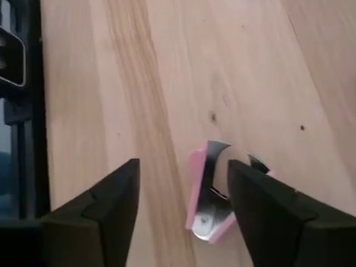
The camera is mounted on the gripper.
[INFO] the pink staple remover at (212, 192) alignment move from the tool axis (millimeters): right 17 / down 27
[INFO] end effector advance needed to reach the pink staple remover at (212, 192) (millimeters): 22
